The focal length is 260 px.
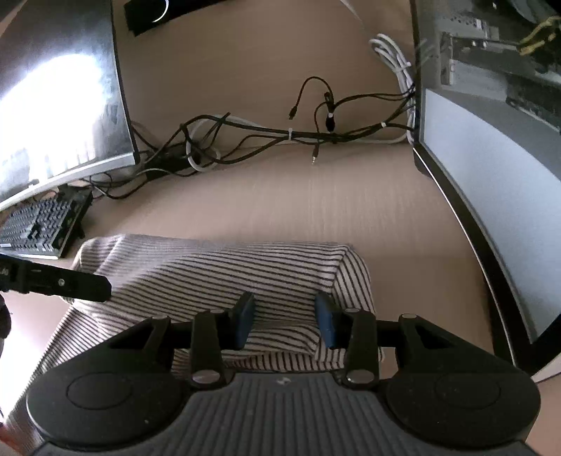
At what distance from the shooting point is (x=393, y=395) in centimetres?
4.6

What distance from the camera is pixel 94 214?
1.267 ft

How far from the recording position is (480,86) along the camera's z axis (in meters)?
0.244

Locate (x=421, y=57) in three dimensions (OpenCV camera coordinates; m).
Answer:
(0.181, -0.241, 0.245)

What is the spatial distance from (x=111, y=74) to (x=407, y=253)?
379 millimetres

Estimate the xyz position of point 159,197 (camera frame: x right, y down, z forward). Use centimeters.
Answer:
(-20.1, -6.7, 37.9)

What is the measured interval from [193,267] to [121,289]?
0.178 ft

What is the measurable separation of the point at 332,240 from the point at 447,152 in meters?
0.172

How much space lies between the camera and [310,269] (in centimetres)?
14.7

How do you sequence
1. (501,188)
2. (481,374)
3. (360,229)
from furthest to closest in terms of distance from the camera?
(360,229), (501,188), (481,374)

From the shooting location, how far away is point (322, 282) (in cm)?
14.2

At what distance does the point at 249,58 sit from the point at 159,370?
0.444 metres

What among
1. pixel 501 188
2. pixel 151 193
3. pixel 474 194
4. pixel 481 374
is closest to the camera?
pixel 481 374

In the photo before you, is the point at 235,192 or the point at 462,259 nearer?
the point at 462,259

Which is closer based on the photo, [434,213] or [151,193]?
[434,213]

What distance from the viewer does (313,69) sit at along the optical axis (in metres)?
0.350

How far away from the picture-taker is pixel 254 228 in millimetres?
281

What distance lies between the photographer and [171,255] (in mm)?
162

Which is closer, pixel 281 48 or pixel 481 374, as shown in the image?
pixel 481 374

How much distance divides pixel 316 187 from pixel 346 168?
0.223ft

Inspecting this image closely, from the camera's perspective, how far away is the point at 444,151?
10.01 inches

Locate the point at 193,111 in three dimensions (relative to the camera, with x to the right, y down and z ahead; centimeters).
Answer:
(-17.0, -23.8, 42.3)

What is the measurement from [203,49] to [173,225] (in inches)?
12.22
